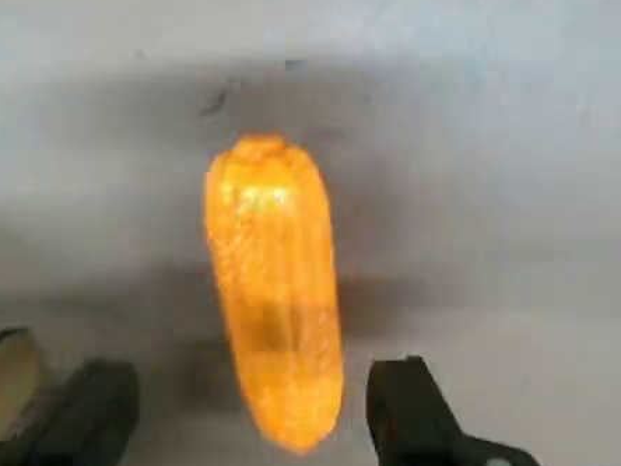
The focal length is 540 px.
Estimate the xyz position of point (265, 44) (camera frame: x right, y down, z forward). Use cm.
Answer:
(-1.8, -7.4, 20.6)

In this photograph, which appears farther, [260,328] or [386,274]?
[386,274]

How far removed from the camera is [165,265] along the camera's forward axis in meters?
0.238

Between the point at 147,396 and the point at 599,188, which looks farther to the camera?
the point at 147,396

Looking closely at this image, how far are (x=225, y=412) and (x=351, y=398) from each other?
0.060m

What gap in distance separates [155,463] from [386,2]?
0.237 m

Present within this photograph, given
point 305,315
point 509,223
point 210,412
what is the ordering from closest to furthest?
1. point 305,315
2. point 509,223
3. point 210,412

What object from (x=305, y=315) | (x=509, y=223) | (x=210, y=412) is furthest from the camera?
(x=210, y=412)

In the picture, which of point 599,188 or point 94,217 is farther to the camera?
point 94,217

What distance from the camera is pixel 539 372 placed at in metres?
0.239

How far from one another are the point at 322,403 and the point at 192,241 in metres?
0.086

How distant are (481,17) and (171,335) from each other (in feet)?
0.611

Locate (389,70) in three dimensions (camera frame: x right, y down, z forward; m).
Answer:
(0.030, -0.062, 0.206)

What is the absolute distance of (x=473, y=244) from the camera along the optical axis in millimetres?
224

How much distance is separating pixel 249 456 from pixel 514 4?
0.747ft

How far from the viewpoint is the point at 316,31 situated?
0.203m

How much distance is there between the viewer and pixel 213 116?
0.709 ft

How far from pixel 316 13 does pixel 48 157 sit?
0.424 feet

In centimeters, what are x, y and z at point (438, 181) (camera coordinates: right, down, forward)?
(5.1, -2.1, 21.7)

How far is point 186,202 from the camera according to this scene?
0.749 ft

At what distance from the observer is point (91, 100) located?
21.8 centimetres

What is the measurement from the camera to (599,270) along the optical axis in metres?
0.223

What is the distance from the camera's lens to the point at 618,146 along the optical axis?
0.683ft
